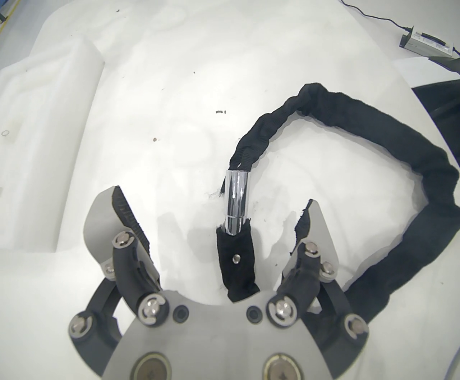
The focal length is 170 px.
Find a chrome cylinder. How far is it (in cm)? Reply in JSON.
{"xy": [237, 180], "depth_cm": 12.5}
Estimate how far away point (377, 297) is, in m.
0.11
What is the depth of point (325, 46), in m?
0.20
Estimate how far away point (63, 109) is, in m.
0.20
